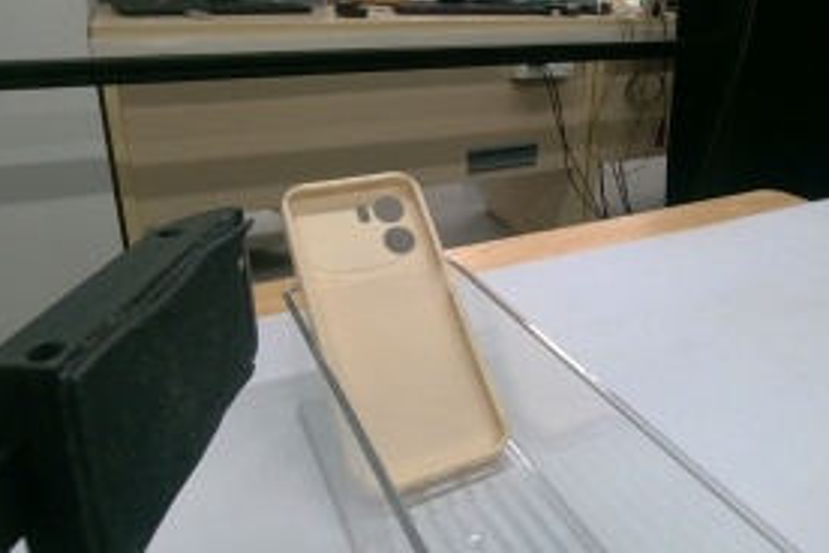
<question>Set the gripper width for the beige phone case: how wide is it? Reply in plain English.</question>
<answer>Measured across, the beige phone case comes to 76 mm.</answer>
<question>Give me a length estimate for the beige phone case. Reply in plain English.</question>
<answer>The real-world length of the beige phone case comes to approximately 172 mm.</answer>
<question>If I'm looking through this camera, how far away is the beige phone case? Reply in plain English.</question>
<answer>The estimated depth of the beige phone case from the camera is 346 mm.</answer>
